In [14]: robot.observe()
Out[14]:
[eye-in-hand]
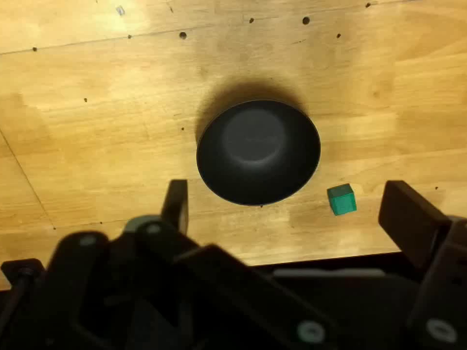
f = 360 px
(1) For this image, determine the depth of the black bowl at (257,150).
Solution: 22 inches.
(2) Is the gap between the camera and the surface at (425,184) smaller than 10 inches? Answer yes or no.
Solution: No.
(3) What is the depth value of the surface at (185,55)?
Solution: 19 inches.
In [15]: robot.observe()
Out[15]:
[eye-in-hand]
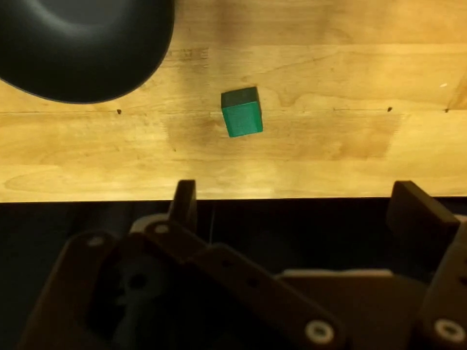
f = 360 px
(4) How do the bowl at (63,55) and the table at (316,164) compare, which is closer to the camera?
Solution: The bowl.
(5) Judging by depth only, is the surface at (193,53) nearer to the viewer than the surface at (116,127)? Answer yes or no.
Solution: Yes.
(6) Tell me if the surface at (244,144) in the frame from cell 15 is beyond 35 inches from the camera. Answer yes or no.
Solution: No.
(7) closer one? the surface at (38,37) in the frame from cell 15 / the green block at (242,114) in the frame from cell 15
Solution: The surface at (38,37) in the frame from cell 15.
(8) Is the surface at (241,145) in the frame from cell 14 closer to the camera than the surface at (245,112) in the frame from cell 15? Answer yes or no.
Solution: No.
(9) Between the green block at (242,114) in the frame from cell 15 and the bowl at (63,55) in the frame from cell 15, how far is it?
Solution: 7 inches.
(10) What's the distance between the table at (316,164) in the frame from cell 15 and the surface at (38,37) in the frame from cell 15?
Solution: 13 inches.
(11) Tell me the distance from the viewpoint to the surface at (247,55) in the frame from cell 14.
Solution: 19 inches.
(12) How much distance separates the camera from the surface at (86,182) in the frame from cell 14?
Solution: 23 inches.
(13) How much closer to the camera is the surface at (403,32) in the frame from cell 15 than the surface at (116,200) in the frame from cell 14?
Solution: 10 inches.
